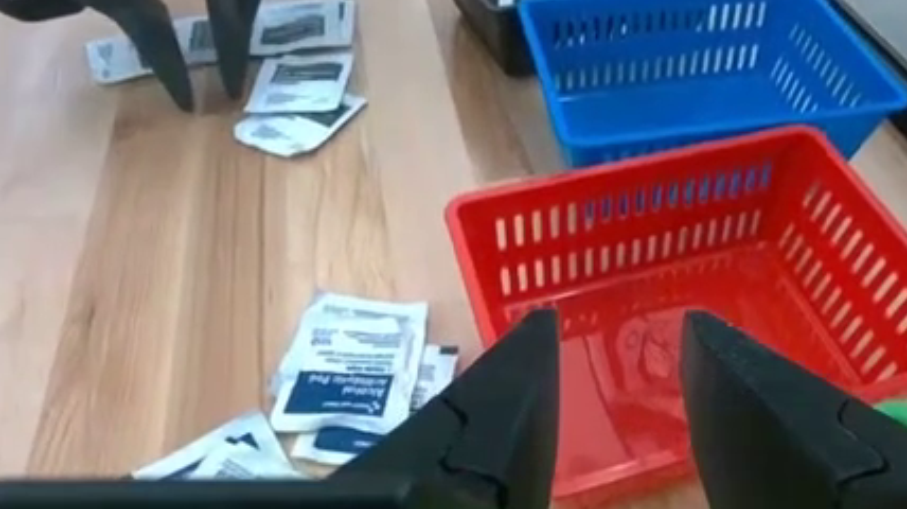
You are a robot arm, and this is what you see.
Input: Counting pixel rows from the top of the image, which of the white packet @ column 331, row 446 or the wipe packet @ column 350, row 363 has the lower row index?
Output: the wipe packet
Input: If the gripper visits the wipe packet @ column 350, row 363 and then comes home, is the outward part of the trip rightward as seen from the wrist camera?
Output: no
Input: To push the white packet @ column 331, row 446 toward the gripper, which side of it should your hand go on, right or left, as seen from the camera?
Output: left
